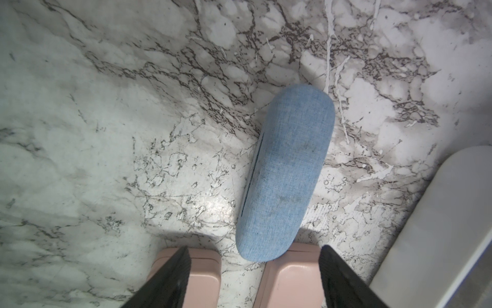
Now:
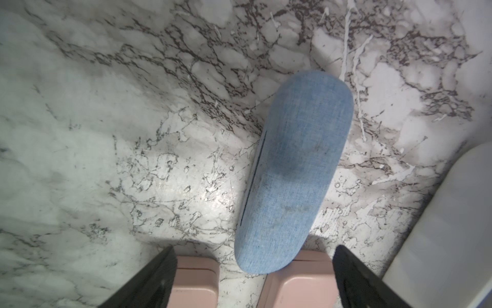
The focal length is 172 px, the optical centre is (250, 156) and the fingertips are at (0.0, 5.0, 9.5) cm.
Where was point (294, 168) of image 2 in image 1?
[287, 163]
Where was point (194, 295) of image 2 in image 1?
[199, 281]
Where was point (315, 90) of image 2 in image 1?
[303, 99]
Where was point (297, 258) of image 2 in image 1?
[292, 248]
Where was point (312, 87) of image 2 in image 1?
[300, 97]
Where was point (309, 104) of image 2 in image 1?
[298, 110]
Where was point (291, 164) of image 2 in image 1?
[285, 159]
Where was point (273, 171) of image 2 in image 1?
[269, 165]
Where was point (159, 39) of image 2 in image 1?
[176, 58]
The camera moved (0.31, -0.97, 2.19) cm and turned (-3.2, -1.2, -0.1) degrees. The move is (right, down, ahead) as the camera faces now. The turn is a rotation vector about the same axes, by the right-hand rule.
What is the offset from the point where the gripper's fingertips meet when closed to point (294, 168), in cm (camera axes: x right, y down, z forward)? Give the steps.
Same point in image 1: (287, 163)
Lens distortion: small
Without the rotation = (287, 163) rotated by (3.2, 1.2, 0.1) degrees = (291, 153)
Shift in y = 153 - 168 = -15 px
Pixels from centre = 153 - 156 = -3 px
Depth = (focal length × move down - pixels from centre × move ahead) / shift = (172 × (-0.97) - (-3) × 2.19) / (-15) = (-166.84 - (-6.57)) / (-15) = -160.27 / (-15) = 10.7 cm
Right of the camera = (x - centre x) × depth / focal length = (294 - 250) × 10.7 / 172 = 2.7 cm
Down from the camera = (y - centre y) × depth / focal length = (168 - 156) × 10.7 / 172 = 0.7 cm
Offset = (right, down, depth) - fingertips = (2.7, 0.7, 10.7) - (0.0, 5.0, 9.5) = (2.7, -4.3, 1.2) cm
Would the fingertips close on that exact spot? no
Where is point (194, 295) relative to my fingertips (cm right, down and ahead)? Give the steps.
Same point in image 1: (199, 281)
Lens distortion: small
Without the rotation = (199, 281) rotated by (3.2, 1.2, 0.1) degrees = (205, 266)
Shift in y = 266 - 295 = -29 px
Pixels from centre = 266 - 156 = 110 px
Depth = (focal length × move down - pixels from centre × move ahead) / shift = (172 × (-0.97) - 110 × 2.19) / (-29) = (-166.84 - 240.9) / (-29) = -407.74 / (-29) = 14.1 cm
Right of the camera ≈ -4.7 cm
Down from the camera ≈ 10.7 cm
Offset = (right, down, depth) - fingertips = (-4.7, 10.7, 14.1) - (0.0, 5.0, 9.5) = (-4.7, 5.7, 4.6) cm
Would the fingertips close on that exact spot? no
